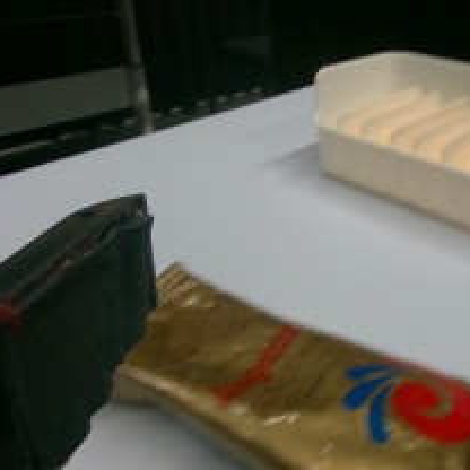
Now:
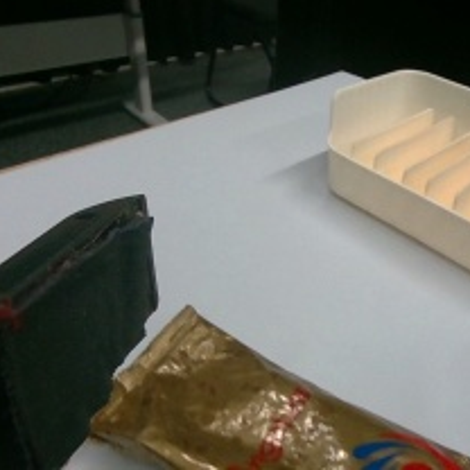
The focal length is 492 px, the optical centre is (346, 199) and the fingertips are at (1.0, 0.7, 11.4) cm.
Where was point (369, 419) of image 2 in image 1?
[362, 348]
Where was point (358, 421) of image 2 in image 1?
[350, 349]
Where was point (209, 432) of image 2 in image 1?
[193, 363]
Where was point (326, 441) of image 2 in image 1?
[316, 366]
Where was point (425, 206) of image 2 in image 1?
[414, 165]
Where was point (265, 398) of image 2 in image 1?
[252, 334]
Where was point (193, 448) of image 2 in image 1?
[174, 374]
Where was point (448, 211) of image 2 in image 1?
[437, 165]
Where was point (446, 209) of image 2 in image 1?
[434, 163]
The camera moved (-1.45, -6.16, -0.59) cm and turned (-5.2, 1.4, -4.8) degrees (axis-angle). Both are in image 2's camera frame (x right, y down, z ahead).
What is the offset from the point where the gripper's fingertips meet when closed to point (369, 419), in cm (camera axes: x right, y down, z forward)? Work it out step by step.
Match in image 1: (362, 348)
Lens distortion: small
With the camera's turn undone = (362, 348) rotated by (5.2, -1.4, 4.8) degrees = (339, 301)
Shift in y = 301 - 419 = -118 px
Pixels from centre = 301 - 199 = 102 px
Depth = (focal length * move down - pixels from centre * move ahead) / shift = (492 * (-6.16) - 102 * (-0.59)) / (-118) = (-3030.72 - (-60.18)) / (-118) = -2970.54 / (-118) = 25.2 cm
Right of the camera = (x - centre x) * depth / focal length = (369 - 346) * 25.2 / 492 = 1.2 cm
Down from the camera = (y - centre y) * depth / focal length = (419 - 199) * 25.2 / 492 = 11.3 cm
Offset = (right, down, depth) - fingertips = (1.2, 11.3, 25.2) - (1.0, 0.7, 11.4) = (0.2, 10.6, 13.8) cm
Between the fingers? no
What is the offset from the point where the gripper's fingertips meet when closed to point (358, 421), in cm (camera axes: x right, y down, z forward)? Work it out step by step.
Match in image 1: (350, 349)
Lens distortion: small
With the camera's turn undone = (350, 349) rotated by (5.2, -1.4, 4.8) degrees = (328, 301)
Shift in y = 301 - 421 = -120 px
Pixels from centre = 301 - 199 = 102 px
Depth = (focal length * move down - pixels from centre * move ahead) / shift = (492 * (-6.16) - 102 * (-0.59)) / (-120) = (-3030.72 - (-60.18)) / (-120) = -2970.54 / (-120) = 24.8 cm
Right of the camera = (x - centre x) * depth / focal length = (358 - 346) * 24.8 / 492 = 0.6 cm
Down from the camera = (y - centre y) * depth / focal length = (421 - 199) * 24.8 / 492 = 11.2 cm
Offset = (right, down, depth) - fingertips = (0.6, 11.2, 24.8) - (1.0, 0.7, 11.4) = (-0.4, 10.5, 13.4) cm
Between the fingers? no
